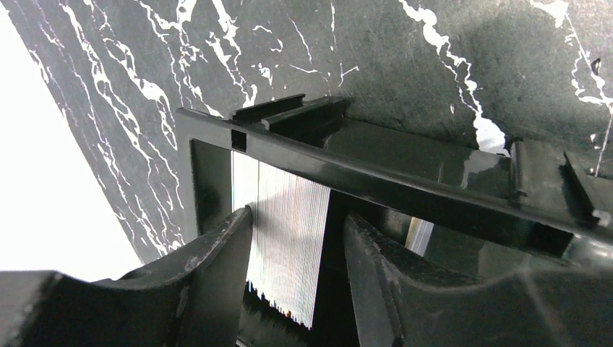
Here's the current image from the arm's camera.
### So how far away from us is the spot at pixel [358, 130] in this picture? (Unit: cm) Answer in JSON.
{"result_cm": 14.0}

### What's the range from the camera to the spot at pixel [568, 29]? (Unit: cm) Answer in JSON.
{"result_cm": 11.1}

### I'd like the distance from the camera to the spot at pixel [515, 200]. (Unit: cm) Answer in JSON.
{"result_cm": 7.8}

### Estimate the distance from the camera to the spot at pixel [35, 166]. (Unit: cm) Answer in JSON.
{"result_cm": 35.4}

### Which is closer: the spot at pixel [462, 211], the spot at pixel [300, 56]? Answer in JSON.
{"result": "spot at pixel [462, 211]"}

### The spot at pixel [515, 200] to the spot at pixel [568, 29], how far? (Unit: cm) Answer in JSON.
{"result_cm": 7.9}

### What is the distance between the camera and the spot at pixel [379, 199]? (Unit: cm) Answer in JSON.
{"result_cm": 9.0}

